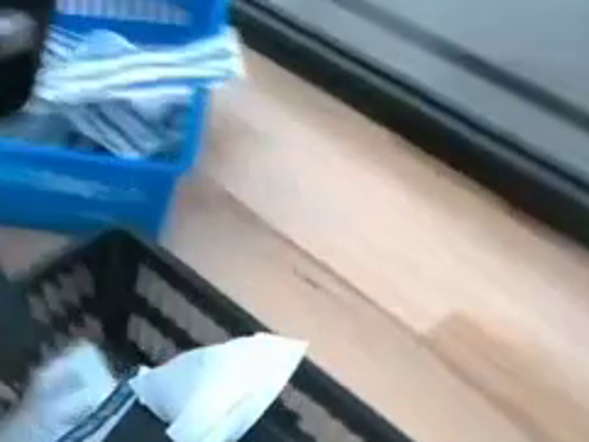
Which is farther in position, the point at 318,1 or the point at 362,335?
the point at 318,1

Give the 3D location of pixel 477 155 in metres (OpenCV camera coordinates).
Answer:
(0.081, -0.030, 0.402)

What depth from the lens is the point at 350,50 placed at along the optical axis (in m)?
0.444

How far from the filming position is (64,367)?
27.2 centimetres

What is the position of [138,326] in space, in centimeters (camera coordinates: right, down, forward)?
(-5.7, 3.8, 28.4)

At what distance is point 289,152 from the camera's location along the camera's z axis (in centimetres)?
40.4

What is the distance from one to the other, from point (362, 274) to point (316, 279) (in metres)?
0.020

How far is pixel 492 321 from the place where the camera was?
1.119 feet

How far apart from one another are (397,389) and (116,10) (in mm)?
237

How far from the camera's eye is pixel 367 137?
0.422 m

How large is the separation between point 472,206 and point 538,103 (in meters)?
1.780

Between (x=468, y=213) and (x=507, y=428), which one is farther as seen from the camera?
(x=468, y=213)

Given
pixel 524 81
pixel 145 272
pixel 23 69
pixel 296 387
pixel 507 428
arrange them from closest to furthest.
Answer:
pixel 23 69 → pixel 296 387 → pixel 145 272 → pixel 507 428 → pixel 524 81

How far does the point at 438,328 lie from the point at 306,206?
83 millimetres

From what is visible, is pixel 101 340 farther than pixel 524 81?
No

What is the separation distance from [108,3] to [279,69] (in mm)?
103

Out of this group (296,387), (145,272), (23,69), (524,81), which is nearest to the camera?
(23,69)

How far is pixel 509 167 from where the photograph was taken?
1.291 feet

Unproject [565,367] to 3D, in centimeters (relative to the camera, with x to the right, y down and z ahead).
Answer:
(10.0, 5.7, 33.0)

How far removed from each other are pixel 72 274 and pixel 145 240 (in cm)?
2.8

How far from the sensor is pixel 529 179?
389 millimetres

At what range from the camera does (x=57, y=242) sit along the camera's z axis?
33.4 centimetres

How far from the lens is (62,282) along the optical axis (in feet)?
0.869
